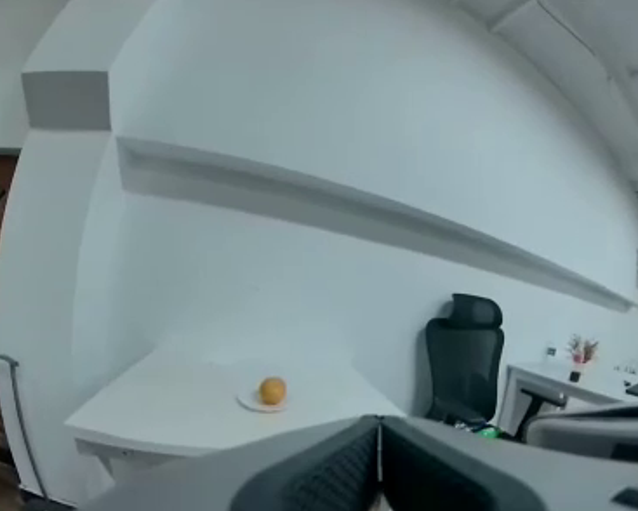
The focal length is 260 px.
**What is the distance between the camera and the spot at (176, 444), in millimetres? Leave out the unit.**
410

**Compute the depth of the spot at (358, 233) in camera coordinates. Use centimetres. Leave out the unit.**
117.6

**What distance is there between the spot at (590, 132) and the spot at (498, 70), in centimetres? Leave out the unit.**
158.7

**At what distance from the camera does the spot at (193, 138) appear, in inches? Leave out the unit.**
35.7

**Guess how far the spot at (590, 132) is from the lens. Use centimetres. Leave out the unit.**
172.0

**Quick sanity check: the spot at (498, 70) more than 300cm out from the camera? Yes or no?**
no

